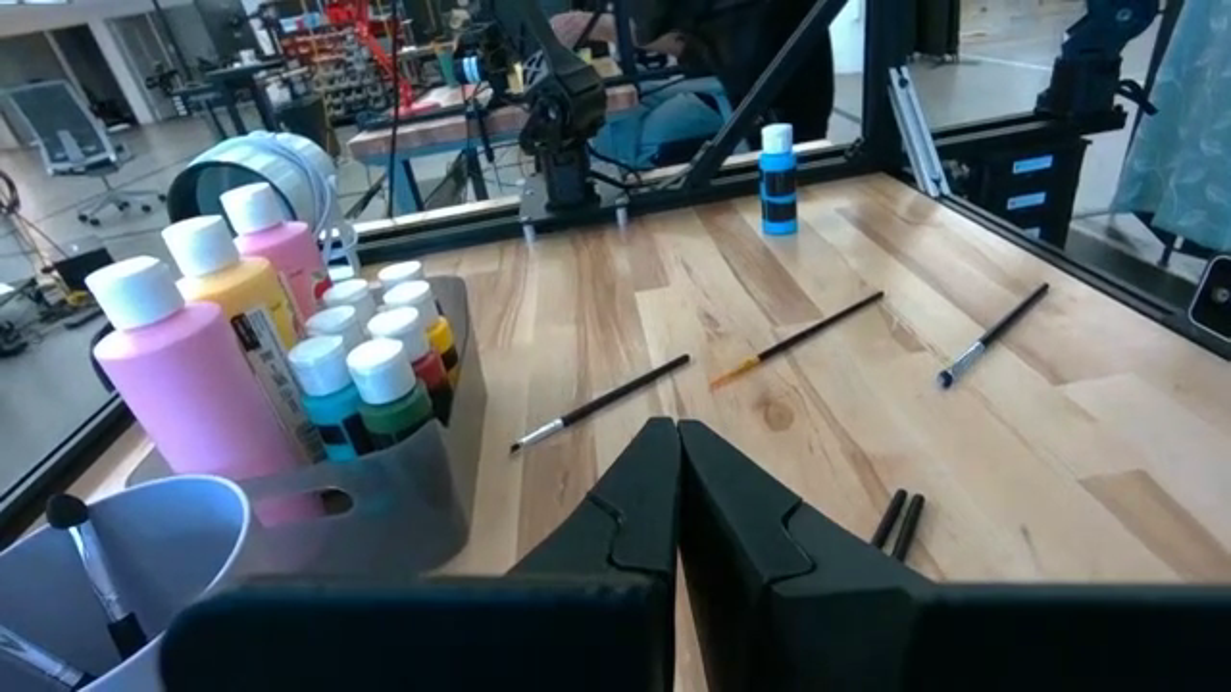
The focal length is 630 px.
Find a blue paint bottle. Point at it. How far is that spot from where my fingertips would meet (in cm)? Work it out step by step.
Where the fingertips would meet: pixel (677, 460), depth ≈ 11.0 cm
Blue paint bottle: pixel (779, 210), depth ≈ 59.6 cm
Forward = object depth − fingertip depth = 59.6 − 11.0 = 48.6 cm
Right of the fingertips ≈ 14.4 cm
Down from the fingertips ≈ -15.4 cm
Total distance = √(forward² + right² + down²) = √(48.6² + 14.4² + (-15.4)²) = 53.0 cm
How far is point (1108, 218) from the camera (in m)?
2.368
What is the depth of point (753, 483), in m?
0.078
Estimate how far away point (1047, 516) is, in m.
0.276
